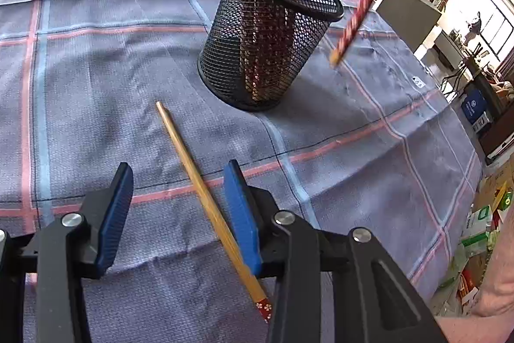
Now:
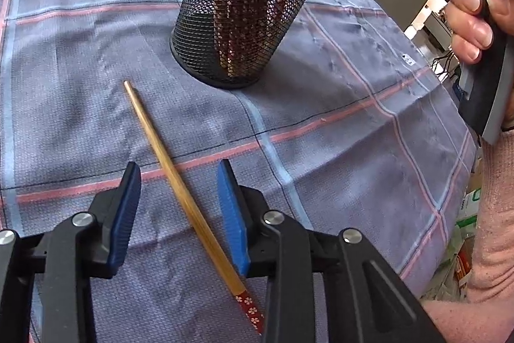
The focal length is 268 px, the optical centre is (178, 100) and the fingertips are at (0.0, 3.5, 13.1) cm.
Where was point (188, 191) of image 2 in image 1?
[216, 205]
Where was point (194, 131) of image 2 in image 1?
[221, 150]
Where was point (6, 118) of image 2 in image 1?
[41, 131]
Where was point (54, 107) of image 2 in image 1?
[89, 123]
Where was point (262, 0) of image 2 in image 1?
[286, 29]
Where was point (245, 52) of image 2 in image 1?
[269, 77]
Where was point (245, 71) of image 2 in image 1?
[268, 95]
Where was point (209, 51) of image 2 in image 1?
[236, 75]
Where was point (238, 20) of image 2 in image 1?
[264, 47]
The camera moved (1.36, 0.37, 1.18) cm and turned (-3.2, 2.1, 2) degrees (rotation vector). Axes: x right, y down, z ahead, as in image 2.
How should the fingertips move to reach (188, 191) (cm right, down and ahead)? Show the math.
Match in image 1: (216, 205)
Lens distortion: too large to triangulate
Depth by eye ≈ 14.4 cm
Right of the camera ≈ 0.5 cm
Down from the camera ≈ 5.1 cm
From the fingertips = (right, down, depth) - fingertips = (0.5, 5.1, 14.4) - (0.0, 3.5, 13.1) = (0.5, 1.6, 1.3) cm
Between the fingers? no
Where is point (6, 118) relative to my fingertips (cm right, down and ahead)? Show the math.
Match in image 1: (41, 131)
Lens distortion: too large to triangulate
Depth by eye ≈ 14.4 cm
Right of the camera ≈ -10.9 cm
Down from the camera ≈ 1.1 cm
From the fingertips = (right, down, depth) - fingertips = (-10.9, 1.1, 14.4) - (0.0, 3.5, 13.1) = (-10.9, -2.4, 1.3) cm
Between the fingers? no
